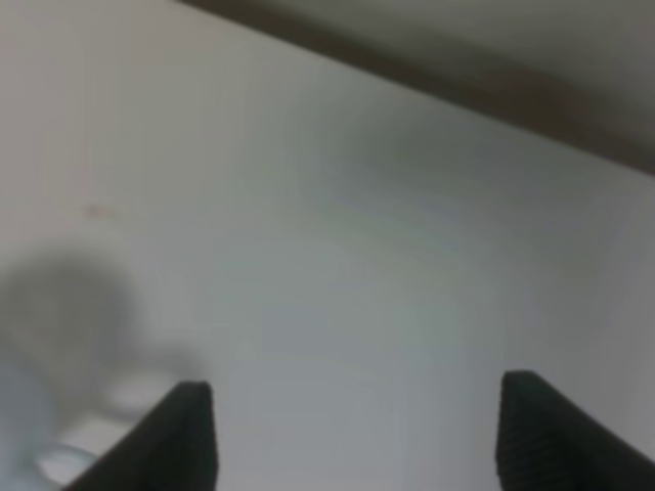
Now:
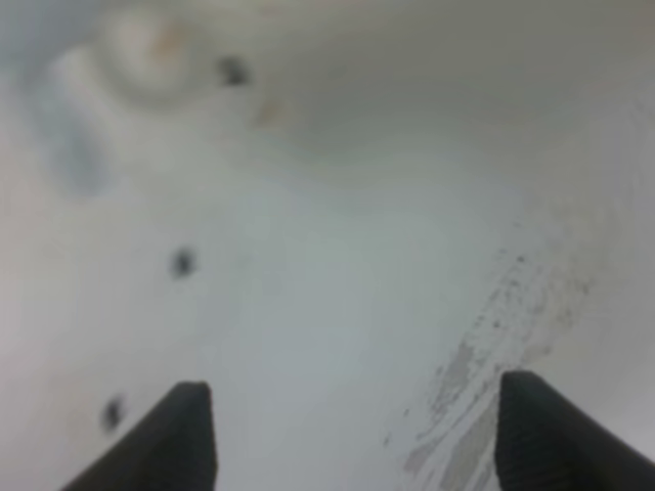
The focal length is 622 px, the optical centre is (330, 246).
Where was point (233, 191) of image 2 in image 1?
out of view
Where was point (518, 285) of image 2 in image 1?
out of view
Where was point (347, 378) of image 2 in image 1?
out of view
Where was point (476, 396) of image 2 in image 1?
out of view
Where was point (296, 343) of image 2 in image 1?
out of view
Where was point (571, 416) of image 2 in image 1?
on the gripper
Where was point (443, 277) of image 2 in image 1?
out of view
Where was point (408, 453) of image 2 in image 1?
out of view
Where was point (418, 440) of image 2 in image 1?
out of view
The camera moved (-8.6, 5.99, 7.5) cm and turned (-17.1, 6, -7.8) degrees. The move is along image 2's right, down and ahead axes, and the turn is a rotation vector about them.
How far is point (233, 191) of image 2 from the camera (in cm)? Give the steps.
In image 1: out of view, so can't triangulate
Depth ≈ 21.6 cm
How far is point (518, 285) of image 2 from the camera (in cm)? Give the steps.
In image 1: out of view, so can't triangulate
Depth ≈ 25.9 cm
